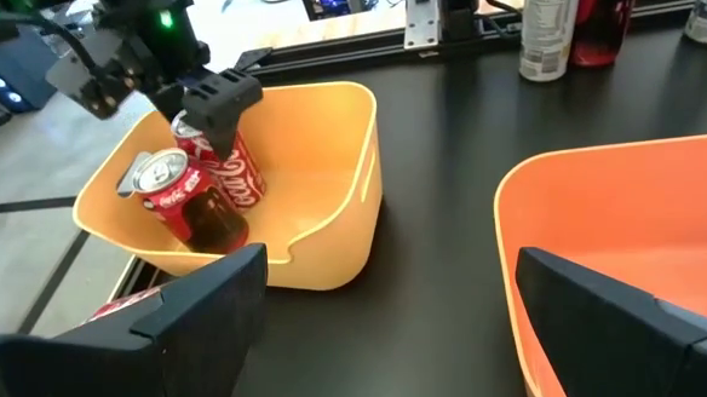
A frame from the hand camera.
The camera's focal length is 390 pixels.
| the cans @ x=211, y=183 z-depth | 379 mm |
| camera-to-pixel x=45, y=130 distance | 2691 mm |
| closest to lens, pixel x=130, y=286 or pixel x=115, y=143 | Pixel x=130, y=286 |
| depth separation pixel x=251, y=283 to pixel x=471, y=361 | 217 mm |
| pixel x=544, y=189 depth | 285 mm |
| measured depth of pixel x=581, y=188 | 286 mm |
